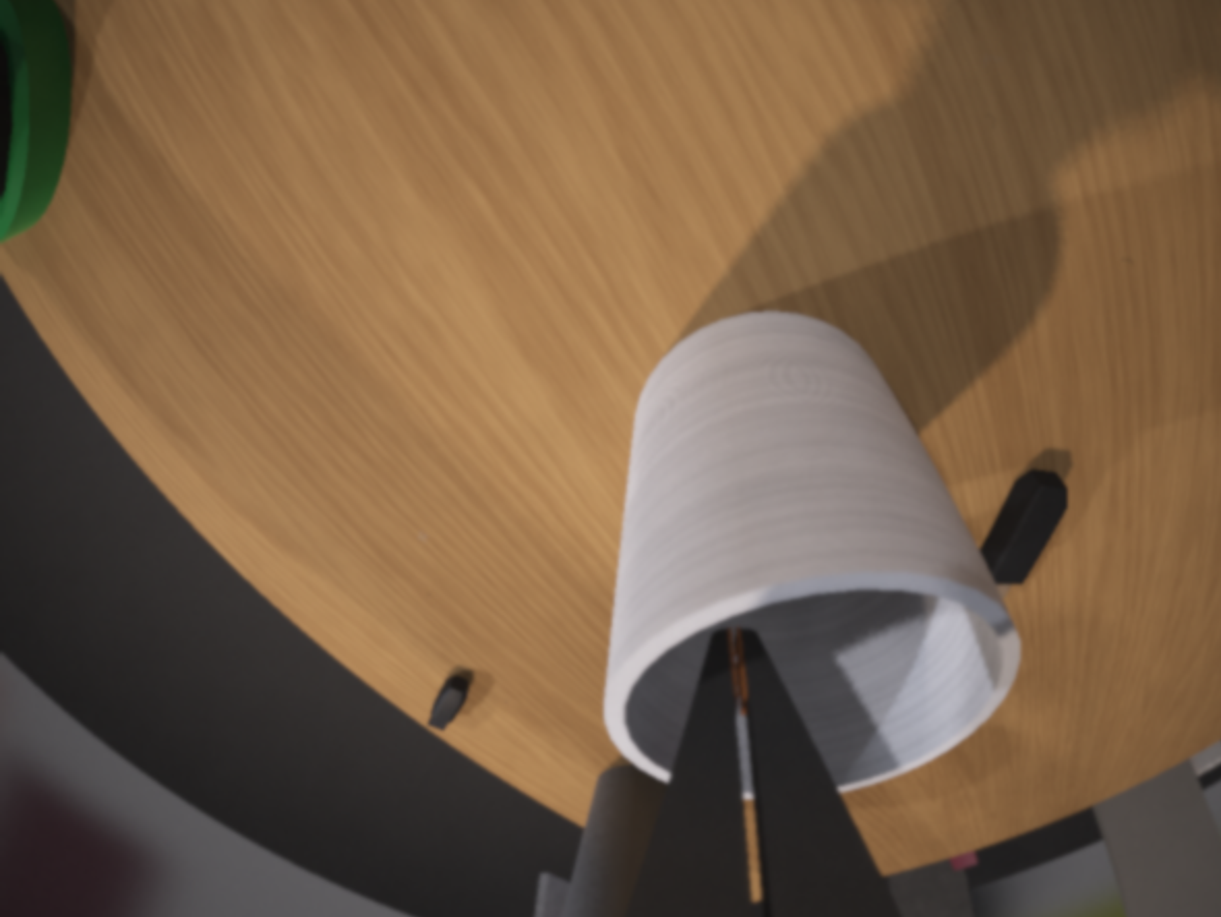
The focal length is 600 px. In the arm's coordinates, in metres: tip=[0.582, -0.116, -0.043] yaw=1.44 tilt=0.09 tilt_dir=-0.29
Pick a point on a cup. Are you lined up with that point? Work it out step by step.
Cup: pixel (611, 855)
Where the gripper would land: (718, 462)
Gap right in the image ≈ -0.042 m
Gap up in the image ≈ -0.174 m
Image right, in the arm's axes = (cos(yaw), sin(yaw)) = (cos(1.44), sin(1.44)) = (0.130, 0.991)
Image up, in the arm's axes = (-sin(yaw), cos(yaw)) = (-0.991, 0.130)
Move = gap right × image right + gap up × image up = -0.042 × (0.130, 0.991) + (-0.174) × (-0.991, 0.130) = (0.167, -0.064) m
New position = tip + move = (0.582, -0.116) + (0.167, -0.064) = (0.749, -0.180) m
Distance to move = √(0.167² + (-0.064)²) = 0.179 m
Lined up (within 0.02 m)? 0.179 ≥ 0.02, so no
